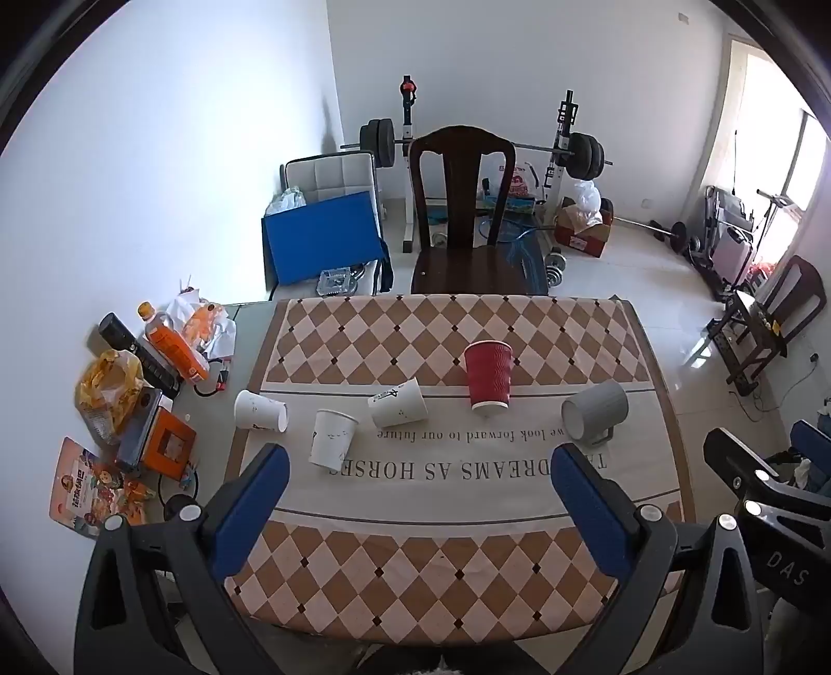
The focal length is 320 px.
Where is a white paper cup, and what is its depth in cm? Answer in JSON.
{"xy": [333, 434], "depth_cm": 48.3}
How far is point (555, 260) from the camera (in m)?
1.85
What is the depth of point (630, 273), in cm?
190.7
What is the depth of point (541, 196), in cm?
193.9
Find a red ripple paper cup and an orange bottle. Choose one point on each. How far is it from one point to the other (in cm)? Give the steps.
Red ripple paper cup: pixel (488, 359), depth ≈ 53.7 cm
Orange bottle: pixel (188, 362), depth ≈ 55.6 cm
Offset in the image plane ≈ 61.0 cm
Depth offset = 55.6 - 53.7 = 1.9 cm
Distance = sqrt(offset in the image plane^2 + depth offset^2) = sqrt(61.0^2 + 1.9^2) = 61.0 cm
